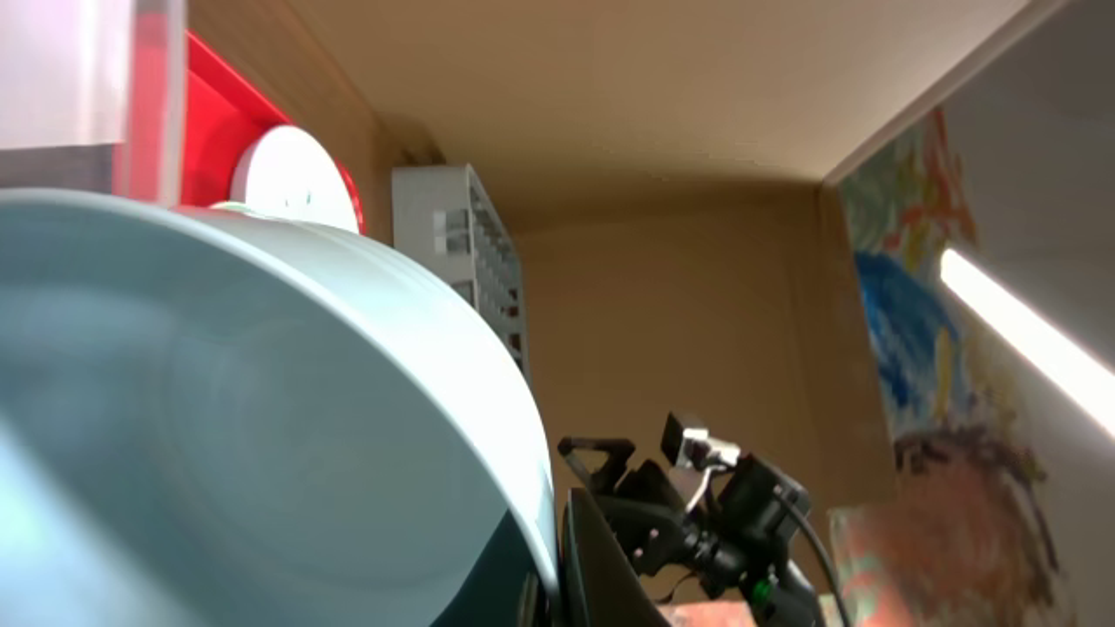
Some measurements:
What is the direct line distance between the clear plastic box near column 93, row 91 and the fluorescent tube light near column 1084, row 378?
3023mm
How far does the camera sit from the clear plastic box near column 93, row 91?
192mm
